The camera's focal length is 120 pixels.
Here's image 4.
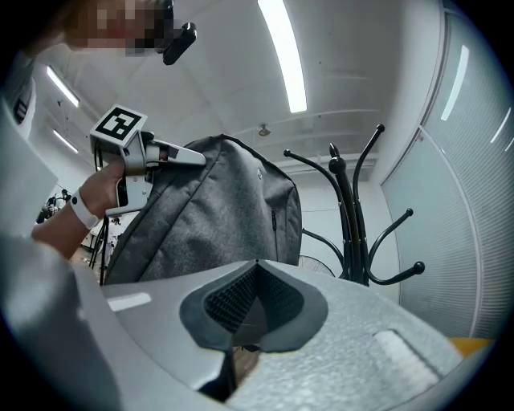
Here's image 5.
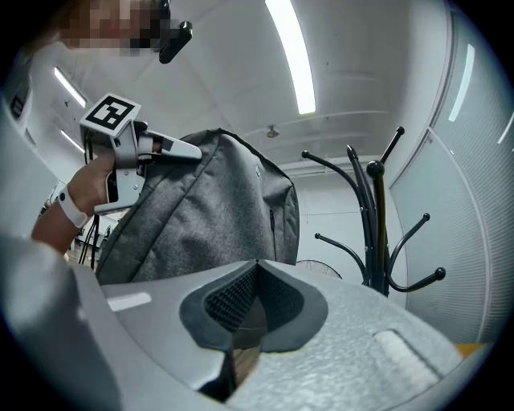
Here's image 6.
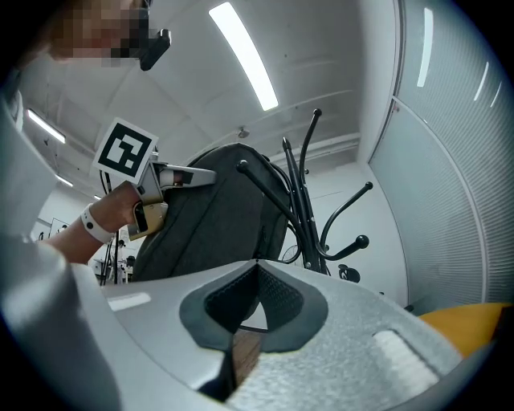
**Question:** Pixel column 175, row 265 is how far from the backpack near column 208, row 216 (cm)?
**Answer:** 10.2 cm

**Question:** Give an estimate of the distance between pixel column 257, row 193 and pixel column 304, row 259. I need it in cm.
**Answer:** 18.6 cm

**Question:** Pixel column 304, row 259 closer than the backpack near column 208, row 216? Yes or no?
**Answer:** No

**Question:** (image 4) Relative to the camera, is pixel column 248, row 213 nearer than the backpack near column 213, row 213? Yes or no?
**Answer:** No

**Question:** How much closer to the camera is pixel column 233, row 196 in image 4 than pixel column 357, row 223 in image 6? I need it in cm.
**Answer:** 121.3 cm

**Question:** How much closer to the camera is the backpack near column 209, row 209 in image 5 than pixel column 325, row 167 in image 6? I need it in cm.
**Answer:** 176.3 cm

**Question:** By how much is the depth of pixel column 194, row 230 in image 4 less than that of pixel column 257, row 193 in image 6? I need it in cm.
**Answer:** 13.4 cm

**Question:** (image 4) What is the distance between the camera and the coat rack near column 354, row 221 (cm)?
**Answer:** 16.0 cm

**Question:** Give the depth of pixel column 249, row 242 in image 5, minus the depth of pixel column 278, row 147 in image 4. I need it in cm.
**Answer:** -191.1 cm

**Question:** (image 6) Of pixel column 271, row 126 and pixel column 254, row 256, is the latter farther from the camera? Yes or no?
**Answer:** No

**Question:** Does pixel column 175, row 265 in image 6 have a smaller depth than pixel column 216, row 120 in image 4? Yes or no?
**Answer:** Yes

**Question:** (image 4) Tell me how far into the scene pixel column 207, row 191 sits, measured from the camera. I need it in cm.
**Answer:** 19.1 cm

